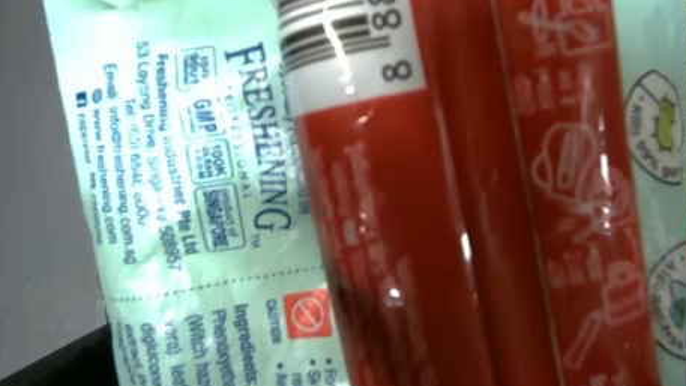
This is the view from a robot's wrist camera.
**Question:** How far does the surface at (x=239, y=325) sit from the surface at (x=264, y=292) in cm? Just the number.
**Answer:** 0.5

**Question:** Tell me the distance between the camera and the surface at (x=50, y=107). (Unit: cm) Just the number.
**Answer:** 11.2

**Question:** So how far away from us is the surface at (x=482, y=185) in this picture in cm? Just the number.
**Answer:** 5.3

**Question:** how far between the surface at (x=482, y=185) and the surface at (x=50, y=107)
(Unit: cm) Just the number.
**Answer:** 10.1

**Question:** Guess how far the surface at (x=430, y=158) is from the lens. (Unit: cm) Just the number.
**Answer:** 5.3

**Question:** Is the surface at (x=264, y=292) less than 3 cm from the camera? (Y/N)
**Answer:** N

